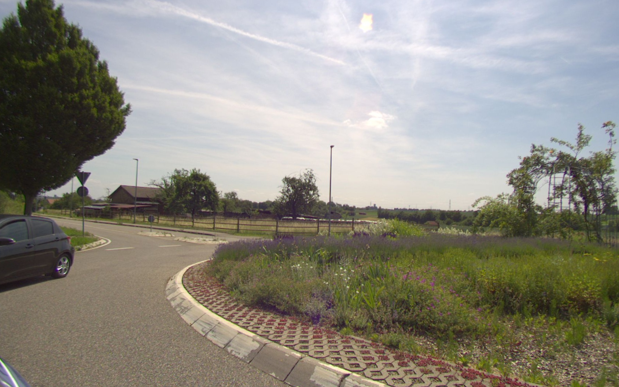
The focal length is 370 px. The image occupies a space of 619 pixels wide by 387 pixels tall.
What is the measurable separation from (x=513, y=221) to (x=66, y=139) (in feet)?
58.9

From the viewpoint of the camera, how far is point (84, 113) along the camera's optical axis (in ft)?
51.8

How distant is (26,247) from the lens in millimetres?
7302

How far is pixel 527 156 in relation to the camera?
12.0 metres

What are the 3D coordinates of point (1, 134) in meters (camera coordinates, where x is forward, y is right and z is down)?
(14.49, -12.49, -2.30)

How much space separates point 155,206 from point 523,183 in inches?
2865

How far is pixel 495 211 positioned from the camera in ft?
32.1

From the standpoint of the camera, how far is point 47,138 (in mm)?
15505

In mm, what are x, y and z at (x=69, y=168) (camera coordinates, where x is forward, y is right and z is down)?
(16607, -11116, -1093)

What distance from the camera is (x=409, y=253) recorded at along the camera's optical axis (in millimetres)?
6578

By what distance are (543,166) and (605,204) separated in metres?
2.02

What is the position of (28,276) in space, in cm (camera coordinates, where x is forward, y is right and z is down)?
(745, -584, 168)

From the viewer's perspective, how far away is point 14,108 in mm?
14603

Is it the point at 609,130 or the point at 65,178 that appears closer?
the point at 609,130

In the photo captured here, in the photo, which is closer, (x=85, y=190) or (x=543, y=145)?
(x=543, y=145)

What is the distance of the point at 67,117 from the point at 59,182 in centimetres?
347

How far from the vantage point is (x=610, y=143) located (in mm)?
10695

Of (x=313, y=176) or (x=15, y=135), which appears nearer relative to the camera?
(x=15, y=135)

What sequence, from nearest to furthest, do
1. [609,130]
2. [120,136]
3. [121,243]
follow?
[609,130], [120,136], [121,243]

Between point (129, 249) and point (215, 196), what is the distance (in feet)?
129

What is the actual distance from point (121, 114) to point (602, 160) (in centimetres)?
1977

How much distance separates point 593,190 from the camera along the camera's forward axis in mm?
12106

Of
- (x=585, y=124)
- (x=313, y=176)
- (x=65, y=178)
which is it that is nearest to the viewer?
(x=585, y=124)
